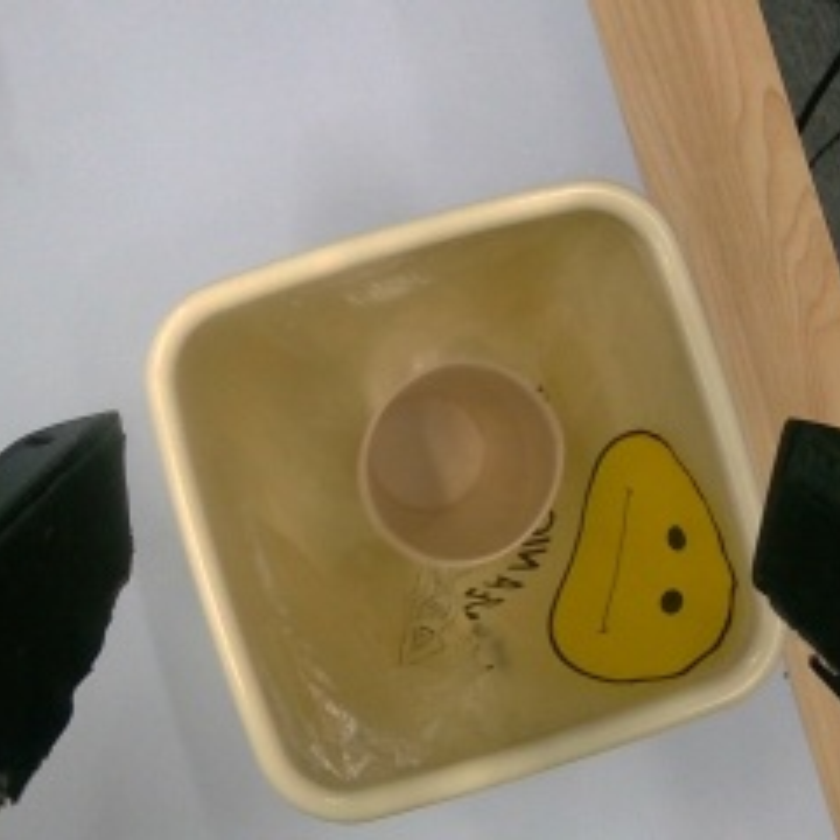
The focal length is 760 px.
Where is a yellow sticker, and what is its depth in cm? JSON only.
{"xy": [642, 603], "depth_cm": 25.4}
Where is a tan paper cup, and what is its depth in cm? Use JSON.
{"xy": [463, 446], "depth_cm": 35.3}
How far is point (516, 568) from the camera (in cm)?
30.1
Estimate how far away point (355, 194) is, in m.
0.364
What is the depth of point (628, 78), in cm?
39.2
